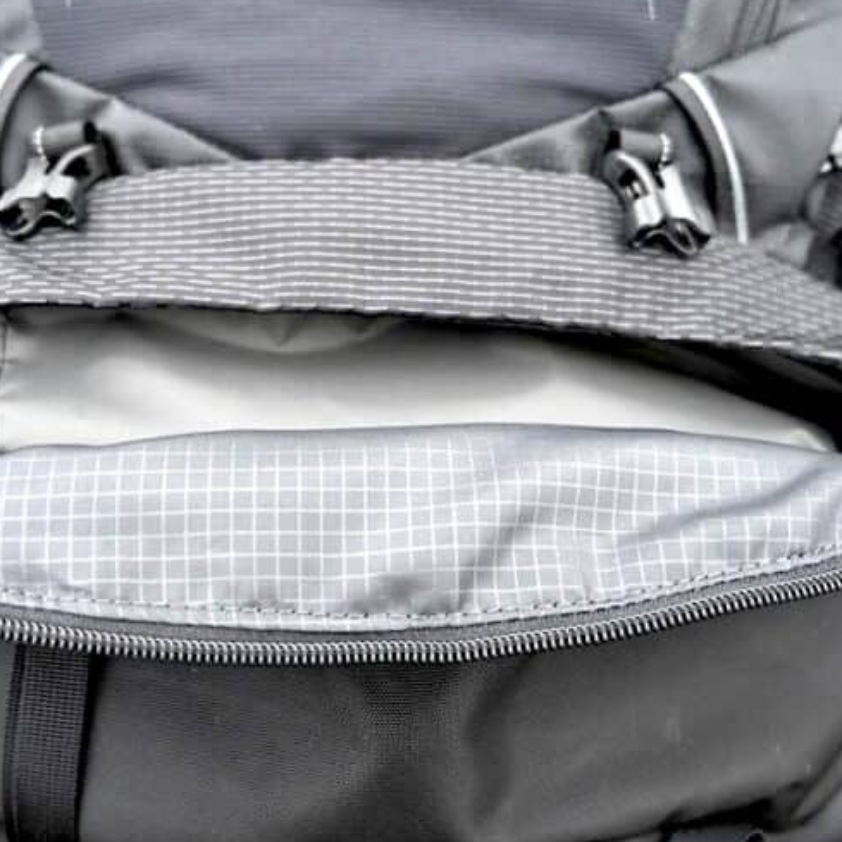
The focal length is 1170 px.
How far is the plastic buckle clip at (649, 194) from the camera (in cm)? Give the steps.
Edge pixels: (618, 131), (682, 257)
Actual size ≈ 3.9 cm
Size in pixels = √((682 - 618)² + (257 - 131)²) = 141 px
Depth = focal length · actual size / size in pixels = 1170 · 3.9 / 141 = 32.4 cm
